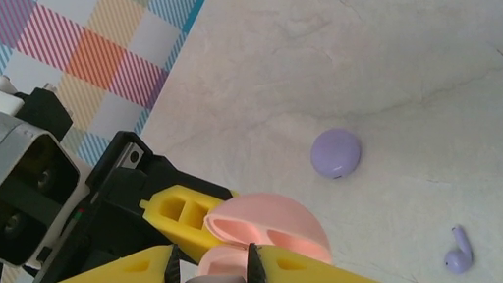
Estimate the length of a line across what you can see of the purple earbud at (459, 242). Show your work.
Physical span ≈ 3.4 cm
Endpoints: (459, 225), (459, 273)
Span in the image = 273 - 225 = 48 px
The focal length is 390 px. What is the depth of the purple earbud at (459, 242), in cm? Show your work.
Distance from the camera = focal length × physical span / span in the image = 390 × 3.4 / 48 = 27.6 cm
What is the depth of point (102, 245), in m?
0.170
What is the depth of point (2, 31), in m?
0.624
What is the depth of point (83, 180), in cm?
18.7
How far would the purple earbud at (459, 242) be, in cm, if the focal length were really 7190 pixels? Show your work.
Distance from the camera = focal length × physical span / span in the image = 7190 × 3.4 / 48 = 509.3 cm
